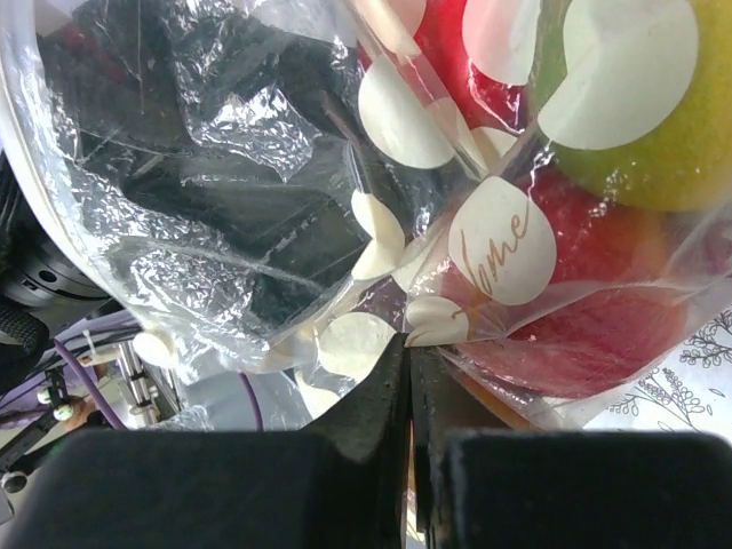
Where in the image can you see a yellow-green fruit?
[715, 103]

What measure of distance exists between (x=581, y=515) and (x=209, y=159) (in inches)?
5.55

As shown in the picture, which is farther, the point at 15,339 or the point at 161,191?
the point at 15,339

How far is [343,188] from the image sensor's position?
0.477ft

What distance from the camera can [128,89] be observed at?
13.9 cm

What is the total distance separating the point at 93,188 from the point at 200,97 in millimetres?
39

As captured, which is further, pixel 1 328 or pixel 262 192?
pixel 1 328

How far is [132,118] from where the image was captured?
140 millimetres

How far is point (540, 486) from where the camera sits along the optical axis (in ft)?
0.099

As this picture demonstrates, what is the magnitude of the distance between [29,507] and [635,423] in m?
0.208

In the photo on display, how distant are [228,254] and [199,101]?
0.044 meters

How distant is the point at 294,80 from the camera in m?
0.140

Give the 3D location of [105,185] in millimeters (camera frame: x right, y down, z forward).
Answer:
(-71, -24, 144)

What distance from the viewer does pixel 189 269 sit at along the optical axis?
6.13 inches

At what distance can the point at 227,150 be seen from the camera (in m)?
0.146

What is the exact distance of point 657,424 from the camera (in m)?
0.181

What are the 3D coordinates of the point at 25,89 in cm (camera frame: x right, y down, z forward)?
(-8.3, -4.6, 13.0)
